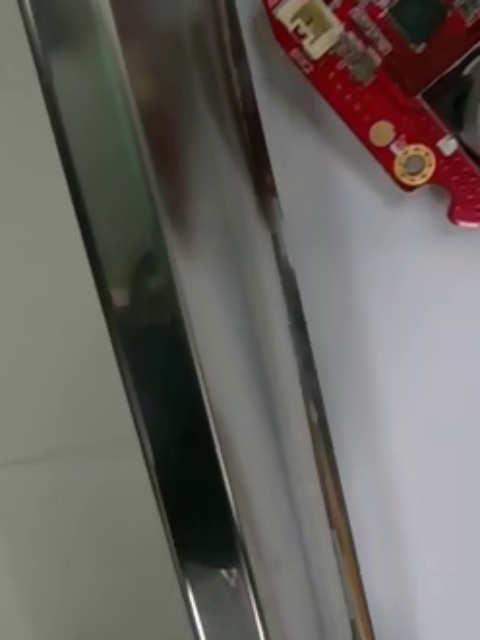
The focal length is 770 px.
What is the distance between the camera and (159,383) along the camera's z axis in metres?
0.102

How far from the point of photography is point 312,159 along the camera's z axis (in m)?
0.122

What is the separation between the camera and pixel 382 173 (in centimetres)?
12.1

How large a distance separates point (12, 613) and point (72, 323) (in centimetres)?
6.7

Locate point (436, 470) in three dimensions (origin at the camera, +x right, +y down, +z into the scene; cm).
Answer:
(3.5, 2.7, 13.4)

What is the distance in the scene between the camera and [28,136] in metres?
0.128

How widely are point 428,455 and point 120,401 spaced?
5.6cm

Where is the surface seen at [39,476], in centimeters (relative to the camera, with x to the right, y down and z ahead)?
(-3.9, 3.1, 14.9)

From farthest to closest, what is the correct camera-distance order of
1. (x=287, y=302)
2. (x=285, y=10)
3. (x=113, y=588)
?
(x=113, y=588)
(x=287, y=302)
(x=285, y=10)

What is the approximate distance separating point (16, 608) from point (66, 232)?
0.082 meters

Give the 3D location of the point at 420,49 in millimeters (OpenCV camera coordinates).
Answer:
(25, -38, 107)

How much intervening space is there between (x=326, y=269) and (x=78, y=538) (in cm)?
7.4

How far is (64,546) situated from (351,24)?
0.362 feet

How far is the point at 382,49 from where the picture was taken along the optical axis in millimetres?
107

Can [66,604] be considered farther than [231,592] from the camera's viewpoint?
Yes

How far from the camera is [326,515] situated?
13.1cm

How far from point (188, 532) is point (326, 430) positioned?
0.035 metres

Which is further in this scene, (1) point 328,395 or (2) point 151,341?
(1) point 328,395

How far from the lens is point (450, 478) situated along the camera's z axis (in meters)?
0.135

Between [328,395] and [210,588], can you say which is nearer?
[210,588]

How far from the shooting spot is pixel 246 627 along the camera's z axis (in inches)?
4.44

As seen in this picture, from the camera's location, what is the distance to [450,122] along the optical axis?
11.0cm

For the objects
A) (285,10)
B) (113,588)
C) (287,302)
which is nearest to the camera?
(285,10)
